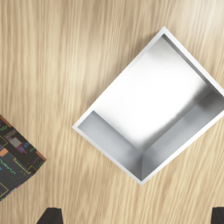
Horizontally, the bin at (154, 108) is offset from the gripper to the right.
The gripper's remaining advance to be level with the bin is 193 mm.
